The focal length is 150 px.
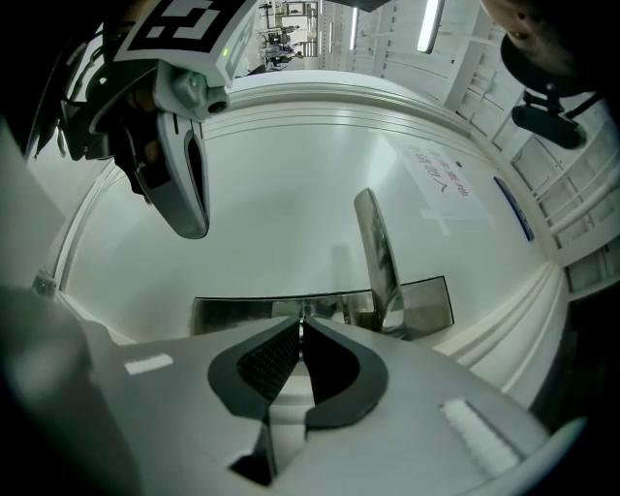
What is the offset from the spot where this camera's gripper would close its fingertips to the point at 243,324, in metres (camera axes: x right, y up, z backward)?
(-0.061, -0.030, -0.028)

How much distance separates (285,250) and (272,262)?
0.070 feet

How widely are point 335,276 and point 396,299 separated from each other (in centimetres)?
8.2

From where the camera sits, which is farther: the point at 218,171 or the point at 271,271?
the point at 218,171

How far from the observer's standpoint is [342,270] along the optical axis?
170 mm

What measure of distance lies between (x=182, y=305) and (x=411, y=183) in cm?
42.8

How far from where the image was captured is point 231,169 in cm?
25.9

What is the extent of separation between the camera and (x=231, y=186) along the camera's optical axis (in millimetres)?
235

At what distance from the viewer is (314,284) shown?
163 mm

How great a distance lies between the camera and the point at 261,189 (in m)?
0.23

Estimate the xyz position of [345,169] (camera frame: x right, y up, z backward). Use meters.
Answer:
(0.070, 0.143, -0.253)

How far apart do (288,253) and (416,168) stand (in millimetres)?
343

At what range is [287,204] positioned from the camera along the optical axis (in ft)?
0.70

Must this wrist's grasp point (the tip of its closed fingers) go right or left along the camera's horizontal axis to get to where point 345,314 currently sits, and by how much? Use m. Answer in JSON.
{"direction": "right", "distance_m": 0.045}

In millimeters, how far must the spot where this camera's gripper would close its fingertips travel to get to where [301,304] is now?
41

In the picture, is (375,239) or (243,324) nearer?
(375,239)

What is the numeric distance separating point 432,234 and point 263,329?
262mm

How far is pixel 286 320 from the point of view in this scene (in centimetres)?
10.0

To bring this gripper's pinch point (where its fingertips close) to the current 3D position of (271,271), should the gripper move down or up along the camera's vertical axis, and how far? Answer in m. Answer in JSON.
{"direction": "up", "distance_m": 0.021}

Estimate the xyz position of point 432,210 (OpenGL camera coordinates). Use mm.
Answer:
(225, 62, -215)

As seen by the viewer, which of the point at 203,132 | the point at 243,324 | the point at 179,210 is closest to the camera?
the point at 179,210

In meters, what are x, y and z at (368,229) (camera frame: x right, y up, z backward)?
(0.051, 0.013, -0.119)

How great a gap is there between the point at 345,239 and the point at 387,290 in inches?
3.95

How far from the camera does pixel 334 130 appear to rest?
1.089 feet

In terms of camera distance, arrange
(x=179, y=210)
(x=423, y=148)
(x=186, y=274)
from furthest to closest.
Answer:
(x=423, y=148)
(x=186, y=274)
(x=179, y=210)

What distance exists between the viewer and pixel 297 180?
0.779 feet
